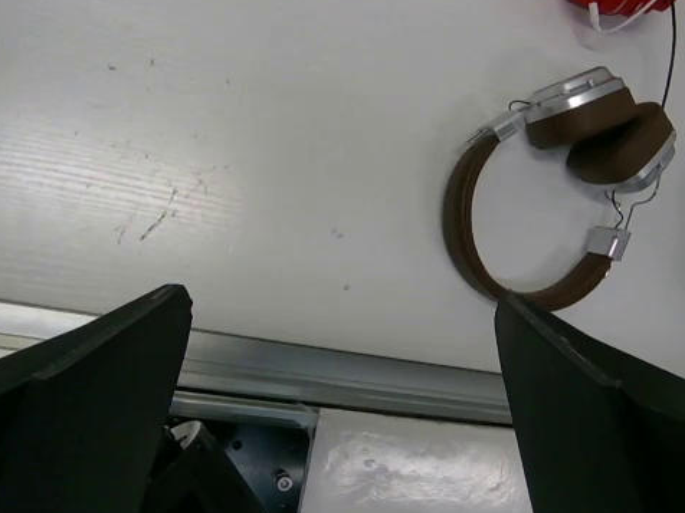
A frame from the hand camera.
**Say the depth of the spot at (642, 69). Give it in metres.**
Looks like 0.501 m.

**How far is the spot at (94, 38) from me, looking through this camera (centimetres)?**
Depth: 37.3 cm.

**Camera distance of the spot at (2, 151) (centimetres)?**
It's 35.8 cm away.

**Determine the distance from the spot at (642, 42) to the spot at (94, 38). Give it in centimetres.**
approx 46.2 cm

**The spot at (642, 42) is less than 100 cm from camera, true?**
Yes.

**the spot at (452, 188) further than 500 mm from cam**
No.

